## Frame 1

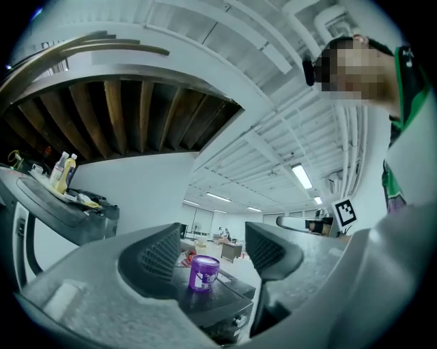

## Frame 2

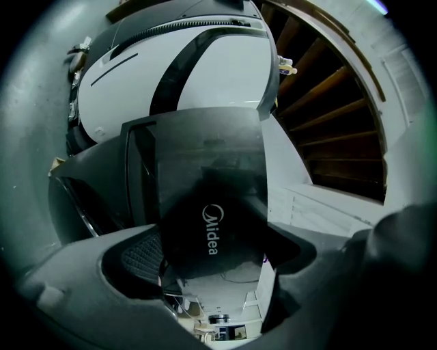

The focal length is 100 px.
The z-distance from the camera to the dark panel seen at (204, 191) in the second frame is 0.09 metres.
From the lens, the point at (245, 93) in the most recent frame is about 0.27 metres away.
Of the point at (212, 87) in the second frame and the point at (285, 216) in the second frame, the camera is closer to the point at (212, 87) in the second frame.
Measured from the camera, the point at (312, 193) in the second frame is 1.41 metres away.
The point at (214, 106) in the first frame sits 1.10 metres from the camera.
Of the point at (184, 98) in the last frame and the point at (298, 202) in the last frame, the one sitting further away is the point at (298, 202) in the last frame.
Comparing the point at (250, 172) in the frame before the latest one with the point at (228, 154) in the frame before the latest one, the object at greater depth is the point at (250, 172) in the frame before the latest one.
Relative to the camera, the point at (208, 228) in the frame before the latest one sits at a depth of 6.56 metres.
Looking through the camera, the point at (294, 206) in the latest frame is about 2.20 metres away.
